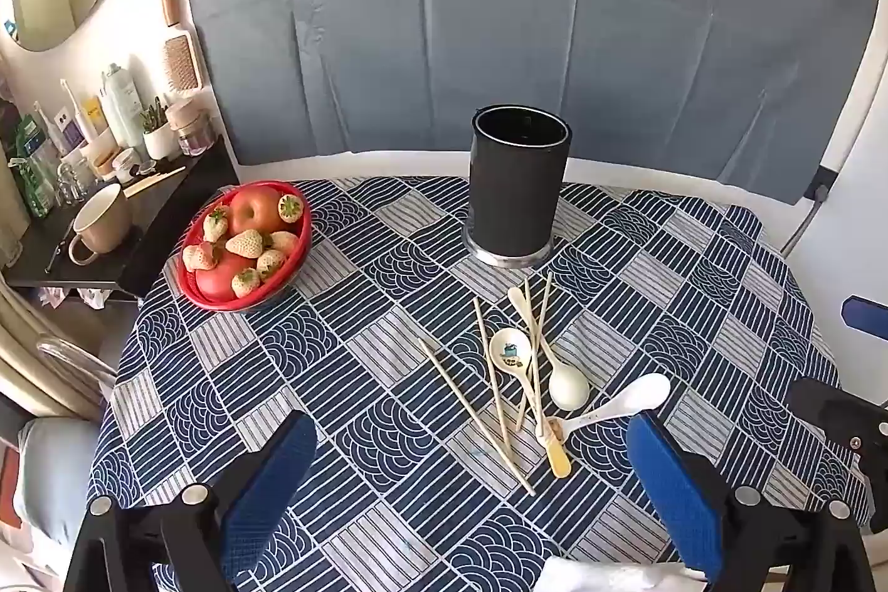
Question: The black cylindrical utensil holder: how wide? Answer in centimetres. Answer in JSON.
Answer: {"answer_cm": 10.1}

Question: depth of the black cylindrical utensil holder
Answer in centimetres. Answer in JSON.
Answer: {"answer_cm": 37.6}

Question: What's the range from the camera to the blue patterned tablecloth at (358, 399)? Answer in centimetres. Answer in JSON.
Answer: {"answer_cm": 35.3}

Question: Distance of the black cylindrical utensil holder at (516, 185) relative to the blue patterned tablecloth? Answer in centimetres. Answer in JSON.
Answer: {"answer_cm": 26.4}

